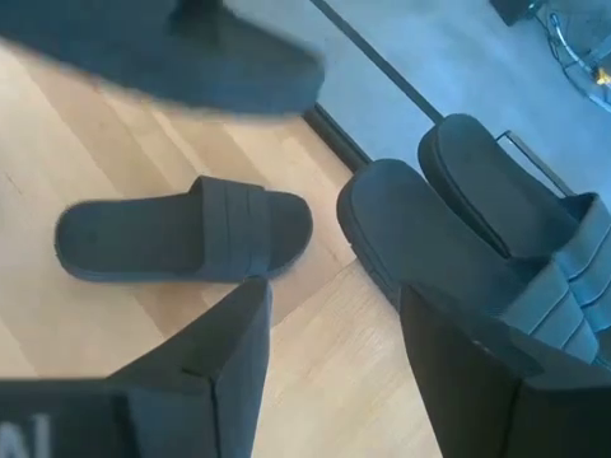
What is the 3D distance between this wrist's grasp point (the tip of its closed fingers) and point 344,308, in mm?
181

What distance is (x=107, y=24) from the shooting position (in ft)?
0.426

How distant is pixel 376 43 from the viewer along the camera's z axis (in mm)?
2029

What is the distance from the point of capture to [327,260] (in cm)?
45.8

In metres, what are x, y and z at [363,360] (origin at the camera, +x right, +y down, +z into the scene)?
(0.038, 0.087, 0.272)

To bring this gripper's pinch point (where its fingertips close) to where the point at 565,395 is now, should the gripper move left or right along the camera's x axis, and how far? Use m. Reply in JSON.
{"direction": "right", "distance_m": 0.022}

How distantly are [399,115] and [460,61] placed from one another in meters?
0.615

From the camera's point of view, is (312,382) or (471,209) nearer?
(312,382)

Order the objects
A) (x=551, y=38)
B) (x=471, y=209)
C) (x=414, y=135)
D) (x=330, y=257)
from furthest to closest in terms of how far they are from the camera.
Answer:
(x=551, y=38)
(x=414, y=135)
(x=330, y=257)
(x=471, y=209)

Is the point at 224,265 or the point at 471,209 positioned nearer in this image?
the point at 471,209

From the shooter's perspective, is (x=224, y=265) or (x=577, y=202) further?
(x=224, y=265)

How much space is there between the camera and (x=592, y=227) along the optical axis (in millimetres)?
294

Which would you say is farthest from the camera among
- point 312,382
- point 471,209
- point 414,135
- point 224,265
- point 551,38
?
point 551,38

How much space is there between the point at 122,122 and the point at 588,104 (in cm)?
264.2

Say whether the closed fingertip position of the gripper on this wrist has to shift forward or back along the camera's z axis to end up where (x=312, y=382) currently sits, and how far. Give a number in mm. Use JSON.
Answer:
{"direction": "forward", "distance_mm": 149}

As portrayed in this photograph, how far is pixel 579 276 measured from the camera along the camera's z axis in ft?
0.921

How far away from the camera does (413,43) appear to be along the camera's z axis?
2111mm

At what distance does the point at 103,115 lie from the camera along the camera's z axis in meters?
0.457

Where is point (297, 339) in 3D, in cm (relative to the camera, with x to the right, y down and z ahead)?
(-0.5, 7.1, 26.8)

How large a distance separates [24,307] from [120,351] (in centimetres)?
9.0

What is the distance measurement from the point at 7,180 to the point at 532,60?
2687mm

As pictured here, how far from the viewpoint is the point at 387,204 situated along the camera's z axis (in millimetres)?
295

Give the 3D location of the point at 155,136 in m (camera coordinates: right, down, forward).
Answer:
(-0.169, -0.104, 0.464)

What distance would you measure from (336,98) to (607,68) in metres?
1.840

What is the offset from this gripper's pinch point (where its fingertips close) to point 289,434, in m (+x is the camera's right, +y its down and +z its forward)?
(-0.019, 0.102, 0.132)

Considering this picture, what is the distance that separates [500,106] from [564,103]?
463mm

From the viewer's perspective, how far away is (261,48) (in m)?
0.149
